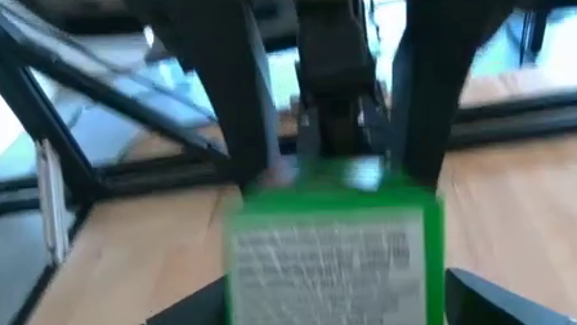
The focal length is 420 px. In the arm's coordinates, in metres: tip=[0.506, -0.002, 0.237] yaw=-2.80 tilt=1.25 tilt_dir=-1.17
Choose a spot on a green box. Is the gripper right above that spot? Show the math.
Green box: at (335, 241)
Going straight down, the gripper lands at: (344, 286)
Error right in the picture ≈ 0.002 m
Error up in the picture ≈ -0.016 m (measured in the arm's xy plane; from this camera angle, the point appears above the landing spot)
Picture right, in the arm's axes = (cos(yaw), sin(yaw)) = (cos(-2.80), sin(-2.80)) = (-0.942, -0.335)
Picture up, in the arm's axes = (-sin(yaw), cos(yaw)) = (0.335, -0.942)
Move = error right · picture right + error up · picture up = 0.002 · (-0.942, -0.335) + (-0.016) · (0.335, -0.942) = (-0.007, 0.014) m
Target = tip + move = (0.506, -0.002) + (-0.007, 0.014) = (0.499, 0.012) m
Distance to move = √((-0.007)² + 0.014²) = 0.016 m
Lined up (within 0.02 m)? 0.016 < 0.02, so yes
